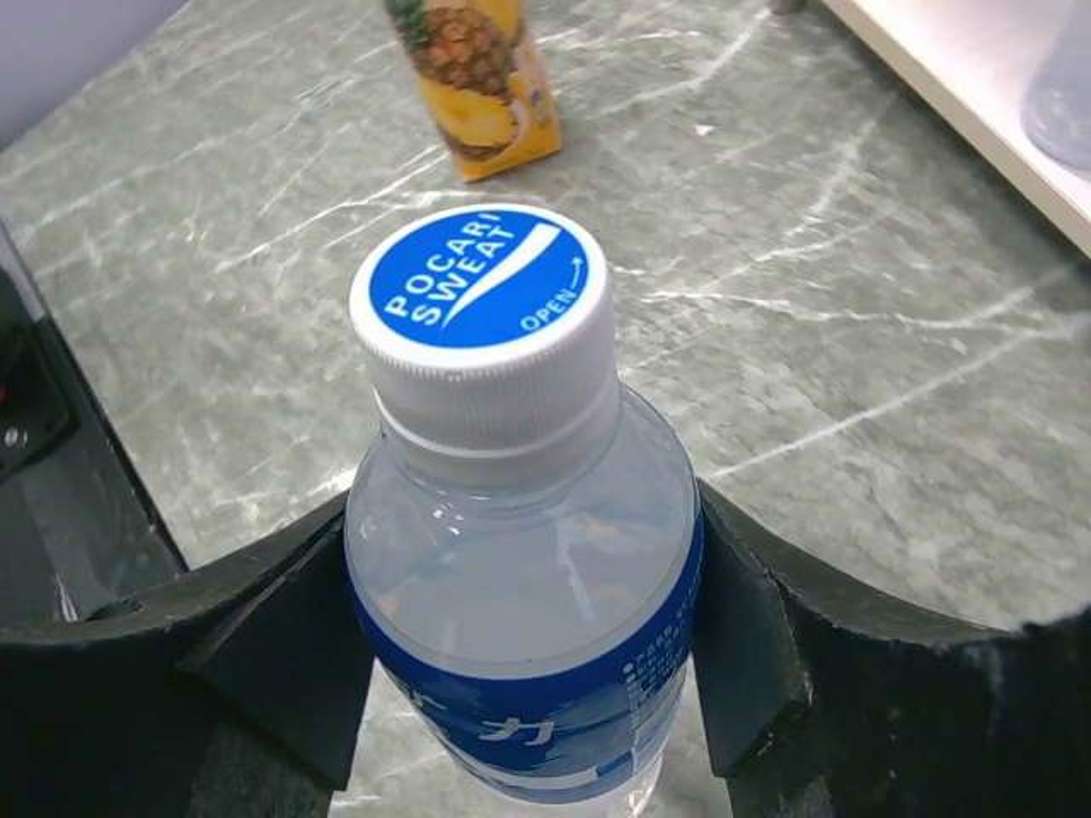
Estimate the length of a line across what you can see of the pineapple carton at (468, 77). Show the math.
Real size ~ 7.1 cm
Endpoints: (421, 94), (537, 53)
Size in the image = sqrt((537 - 421)**2 + (94 - 53)**2) = 123 px
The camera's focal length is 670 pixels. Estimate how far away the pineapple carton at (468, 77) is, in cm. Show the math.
Depth = focal length * real size / size in the image = 670 * 7.1 / 123 = 38.7 cm
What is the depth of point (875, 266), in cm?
36.2
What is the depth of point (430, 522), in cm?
9.5
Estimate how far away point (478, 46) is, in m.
0.360
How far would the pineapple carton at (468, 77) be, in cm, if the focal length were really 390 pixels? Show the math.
Depth = focal length * real size / size in the image = 390 * 7.1 / 123 = 22.5 cm
